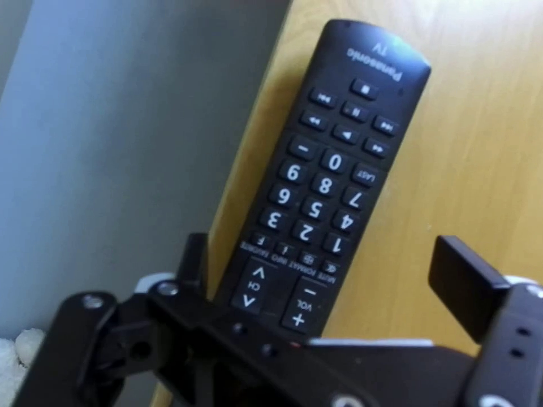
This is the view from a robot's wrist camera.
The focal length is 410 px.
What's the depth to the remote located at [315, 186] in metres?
The distance between the camera and the remote located at [315, 186] comes out to 0.17 meters.

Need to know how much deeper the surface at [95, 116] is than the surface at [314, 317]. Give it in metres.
The depth offset of the surface at [95, 116] relative to the surface at [314, 317] is 0.22 meters.

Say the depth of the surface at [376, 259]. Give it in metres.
The distance from the camera to the surface at [376, 259] is 0.21 meters.

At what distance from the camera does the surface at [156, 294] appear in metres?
Looking through the camera, the surface at [156, 294] is about 0.11 meters away.

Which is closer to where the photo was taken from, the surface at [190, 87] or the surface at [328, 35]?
In the comparison between the surface at [190, 87] and the surface at [328, 35], the closer to the camera is the surface at [328, 35].

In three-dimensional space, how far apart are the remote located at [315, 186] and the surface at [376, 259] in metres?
The Euclidean distance from the remote located at [315, 186] to the surface at [376, 259] measures 0.06 meters.

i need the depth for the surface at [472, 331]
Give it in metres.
Measured from the camera, the surface at [472, 331] is 0.14 meters away.

